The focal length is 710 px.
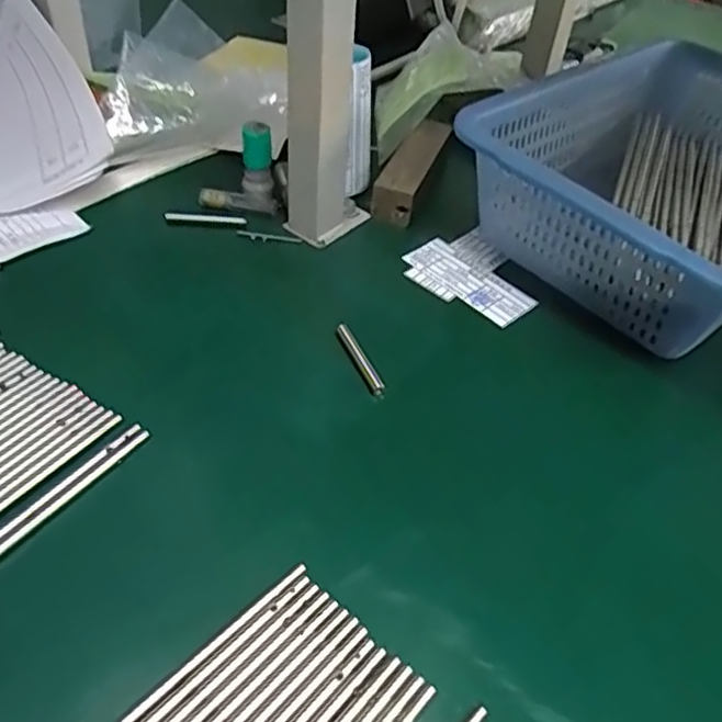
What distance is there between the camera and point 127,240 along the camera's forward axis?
0.512 m

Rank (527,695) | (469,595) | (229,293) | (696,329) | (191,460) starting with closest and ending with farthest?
(527,695), (469,595), (191,460), (696,329), (229,293)

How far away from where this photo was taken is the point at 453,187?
23.49 inches

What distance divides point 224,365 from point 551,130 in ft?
1.033

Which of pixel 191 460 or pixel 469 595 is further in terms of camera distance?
pixel 191 460

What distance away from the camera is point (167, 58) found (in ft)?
1.897

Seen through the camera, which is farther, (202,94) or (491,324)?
(202,94)

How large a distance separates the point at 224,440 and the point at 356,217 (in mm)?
235

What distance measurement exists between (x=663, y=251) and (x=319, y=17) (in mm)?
240

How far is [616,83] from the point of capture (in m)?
0.587

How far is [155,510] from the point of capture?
0.366 meters

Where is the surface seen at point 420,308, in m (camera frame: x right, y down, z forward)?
(0.041, -0.036, 0.489)

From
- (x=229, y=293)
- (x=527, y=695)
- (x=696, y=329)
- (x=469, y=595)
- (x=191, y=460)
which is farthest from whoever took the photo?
(x=229, y=293)

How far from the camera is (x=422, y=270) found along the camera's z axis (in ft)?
1.688

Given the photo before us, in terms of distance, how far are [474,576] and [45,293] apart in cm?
32.6

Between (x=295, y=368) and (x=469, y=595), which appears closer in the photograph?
(x=469, y=595)

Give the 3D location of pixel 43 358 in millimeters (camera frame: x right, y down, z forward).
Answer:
(-187, -2, 421)

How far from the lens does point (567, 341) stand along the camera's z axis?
472 millimetres

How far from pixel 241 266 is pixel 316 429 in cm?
15.3

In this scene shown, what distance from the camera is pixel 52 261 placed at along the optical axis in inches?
19.26

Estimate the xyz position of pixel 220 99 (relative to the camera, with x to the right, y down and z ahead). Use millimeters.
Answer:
(-118, -219, 597)

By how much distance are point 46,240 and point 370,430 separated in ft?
0.909

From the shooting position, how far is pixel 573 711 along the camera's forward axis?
299 mm
